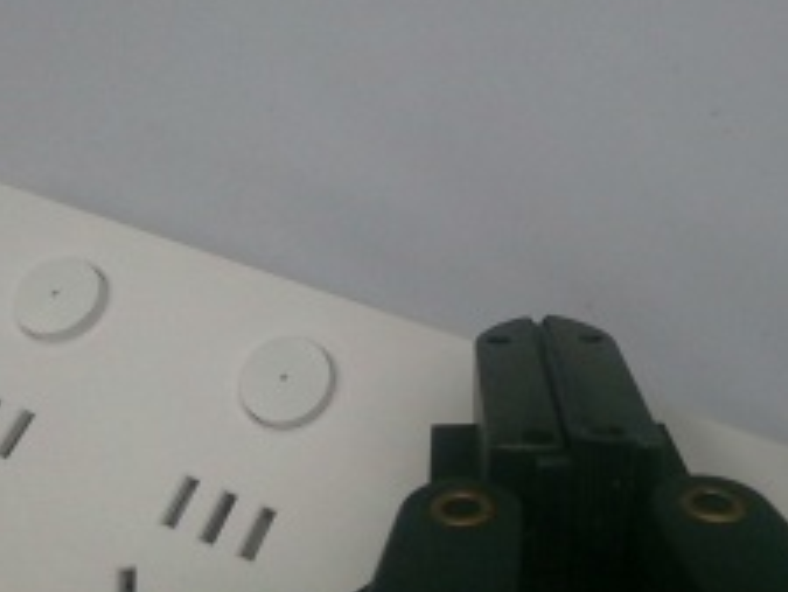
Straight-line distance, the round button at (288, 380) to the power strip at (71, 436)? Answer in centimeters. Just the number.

3.3

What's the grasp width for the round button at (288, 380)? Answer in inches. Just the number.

0.5

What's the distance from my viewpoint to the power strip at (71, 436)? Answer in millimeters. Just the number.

114

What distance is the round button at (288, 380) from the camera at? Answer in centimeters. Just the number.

11.5

